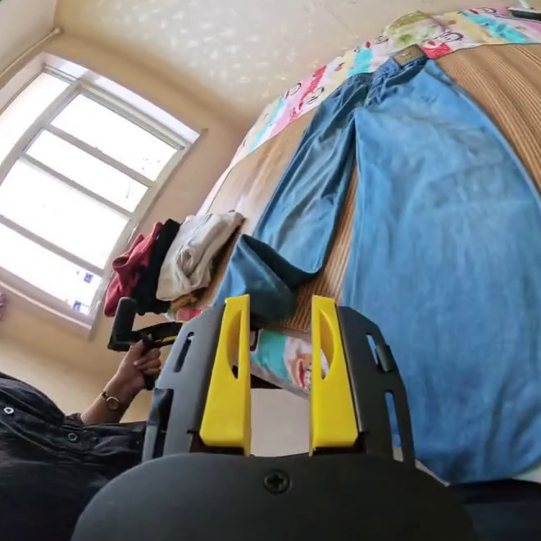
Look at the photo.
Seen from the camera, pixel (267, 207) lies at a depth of 596mm.
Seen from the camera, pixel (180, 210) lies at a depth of 1736mm.
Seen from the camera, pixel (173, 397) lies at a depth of 64mm.
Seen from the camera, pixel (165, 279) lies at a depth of 706mm.
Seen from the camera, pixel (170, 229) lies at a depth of 857mm.
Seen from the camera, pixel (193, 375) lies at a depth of 72mm.
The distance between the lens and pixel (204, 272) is 641mm.
